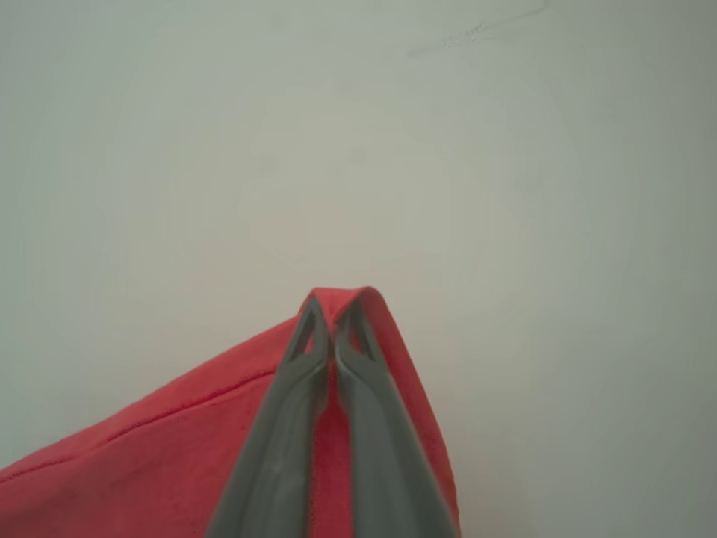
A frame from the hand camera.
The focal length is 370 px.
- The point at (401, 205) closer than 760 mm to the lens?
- Yes
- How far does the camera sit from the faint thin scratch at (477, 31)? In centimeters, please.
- About 30.0 cm
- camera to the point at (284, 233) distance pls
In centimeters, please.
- About 34.1 cm
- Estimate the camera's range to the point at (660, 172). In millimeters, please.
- About 283 mm
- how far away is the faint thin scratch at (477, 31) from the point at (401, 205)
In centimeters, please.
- About 15.4 cm
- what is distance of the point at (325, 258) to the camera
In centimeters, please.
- About 33.5 cm
